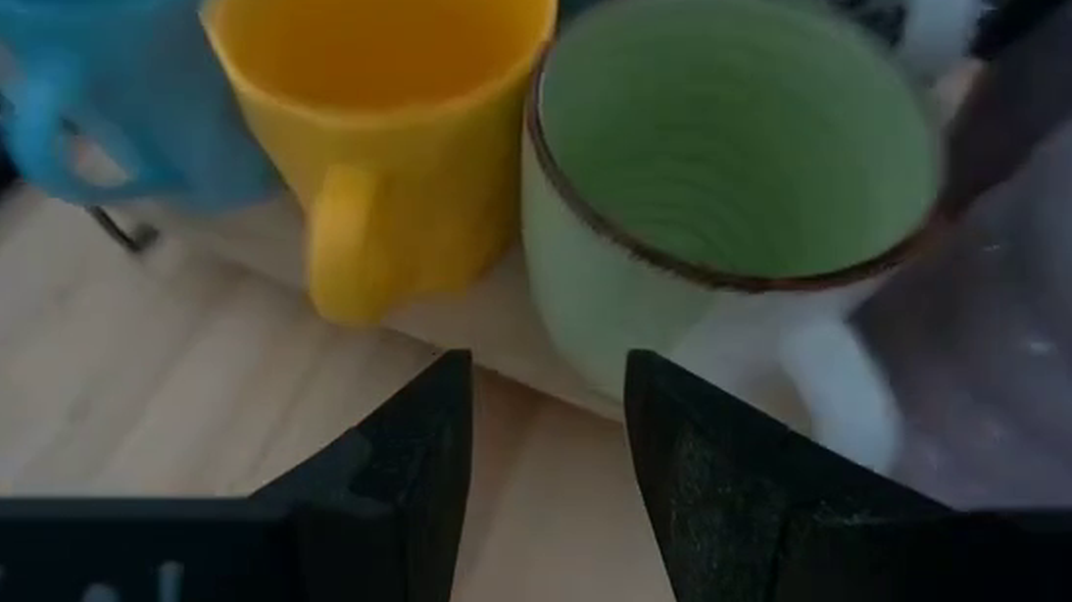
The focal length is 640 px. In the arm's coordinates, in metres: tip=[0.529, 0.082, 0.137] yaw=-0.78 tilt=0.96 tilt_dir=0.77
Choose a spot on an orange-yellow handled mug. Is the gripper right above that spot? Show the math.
Orange-yellow handled mug: pixel (385, 75)
Where the gripper would land: (522, 558)
Gap right in the image ≈ -0.050 m
Gap up in the image ≈ 0.137 m
Image right, in the arm's axes = (cos(yaw), sin(yaw)) = (cos(-0.78), sin(-0.78)) = (0.711, -0.703)
Image up, in the arm's axes = (-sin(yaw), cos(yaw)) = (0.703, 0.711)
Move = gap right * image right + gap up * image up = -0.050 * (0.711, -0.703) + 0.137 * (0.703, 0.711) = (0.061, 0.133) m
Goal = tip + move = (0.529, 0.082) + (0.061, 0.133) = (0.590, 0.215) m
Distance to move = sqrt(0.061^2 + 0.133^2) = 0.146 m
Lined up (within 0.02 m)? 0.146 >= 0.02, so no
